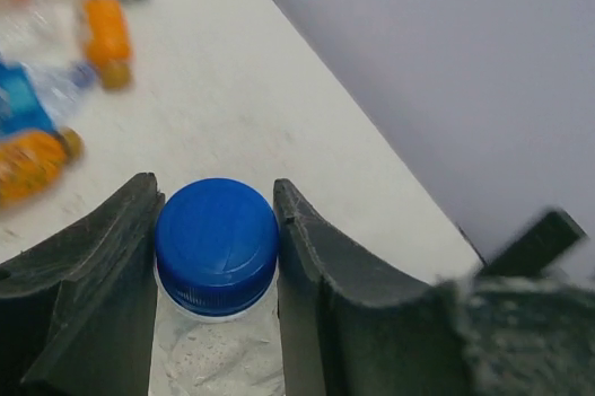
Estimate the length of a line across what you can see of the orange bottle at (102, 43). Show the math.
Physical size ≈ 5.7 cm
Edge pixels: (83, 47), (127, 38)
Size in the image = √((127 − 83)² + (47 − 38)²) = 45 px
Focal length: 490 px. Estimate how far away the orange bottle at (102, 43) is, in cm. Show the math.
Distance = focal length × physical size / size in the image = 490 × 5.7 / 45 = 62.1 cm
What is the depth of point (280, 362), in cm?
53.4
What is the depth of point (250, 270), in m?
0.11
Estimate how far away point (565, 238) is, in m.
0.26
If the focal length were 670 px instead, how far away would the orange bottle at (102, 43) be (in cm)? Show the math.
Distance = focal length × physical size / size in the image = 670 × 5.7 / 45 = 84.9 cm
